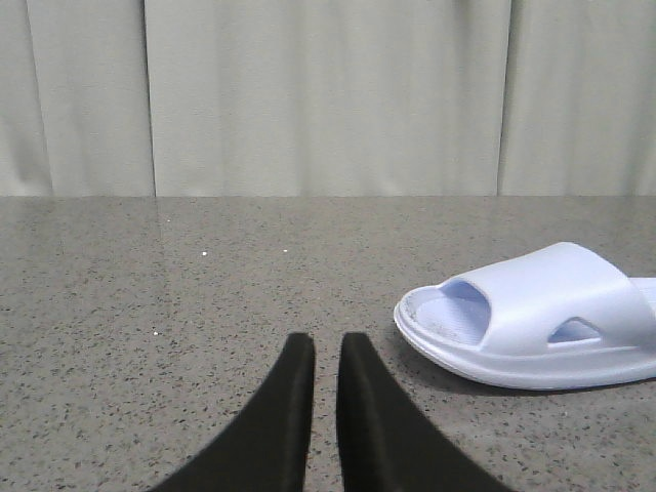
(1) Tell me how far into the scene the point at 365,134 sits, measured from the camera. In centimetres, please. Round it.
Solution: 64
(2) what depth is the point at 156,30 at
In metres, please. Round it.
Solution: 0.56
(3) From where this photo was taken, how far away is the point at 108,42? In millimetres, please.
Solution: 564
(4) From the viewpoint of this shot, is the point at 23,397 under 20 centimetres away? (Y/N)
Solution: N
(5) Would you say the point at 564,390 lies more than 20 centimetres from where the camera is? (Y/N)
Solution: Y
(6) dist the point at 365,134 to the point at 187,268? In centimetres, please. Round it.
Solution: 31
